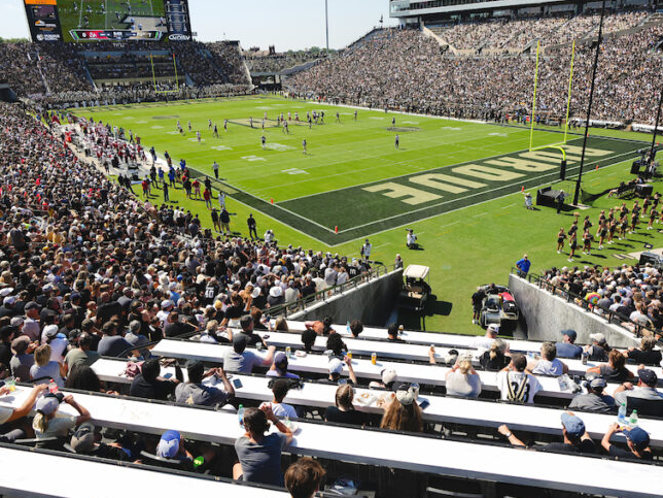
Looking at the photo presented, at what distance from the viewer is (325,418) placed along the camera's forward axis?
5841 mm

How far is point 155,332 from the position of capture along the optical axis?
1029 centimetres

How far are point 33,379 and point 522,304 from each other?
16153 millimetres

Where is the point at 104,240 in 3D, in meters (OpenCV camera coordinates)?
(-8.61, -0.33, 19.24)

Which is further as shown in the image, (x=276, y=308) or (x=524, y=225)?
(x=524, y=225)

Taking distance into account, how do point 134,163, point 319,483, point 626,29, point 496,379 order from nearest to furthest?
point 319,483 → point 496,379 → point 134,163 → point 626,29

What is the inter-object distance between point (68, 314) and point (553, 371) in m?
8.30

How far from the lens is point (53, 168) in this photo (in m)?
30.7

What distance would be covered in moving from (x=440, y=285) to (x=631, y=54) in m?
59.4

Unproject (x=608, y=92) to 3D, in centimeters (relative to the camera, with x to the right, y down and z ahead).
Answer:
(3378, -1903, 5820)

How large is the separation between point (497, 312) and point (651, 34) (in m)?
65.3

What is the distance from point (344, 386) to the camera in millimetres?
5536

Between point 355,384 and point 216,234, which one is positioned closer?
point 355,384

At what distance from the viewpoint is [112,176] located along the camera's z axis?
36621 millimetres

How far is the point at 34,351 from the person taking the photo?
720cm

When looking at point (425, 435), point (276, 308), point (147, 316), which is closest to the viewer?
point (425, 435)

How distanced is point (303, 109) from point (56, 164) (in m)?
46.7

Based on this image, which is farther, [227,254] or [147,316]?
[227,254]

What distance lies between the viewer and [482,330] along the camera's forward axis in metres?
16.9

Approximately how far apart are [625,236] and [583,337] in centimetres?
1326

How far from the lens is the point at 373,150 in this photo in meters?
45.3

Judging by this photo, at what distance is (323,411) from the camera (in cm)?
671

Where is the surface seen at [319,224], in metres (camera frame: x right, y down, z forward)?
(-0.62, -1.40, 27.72)
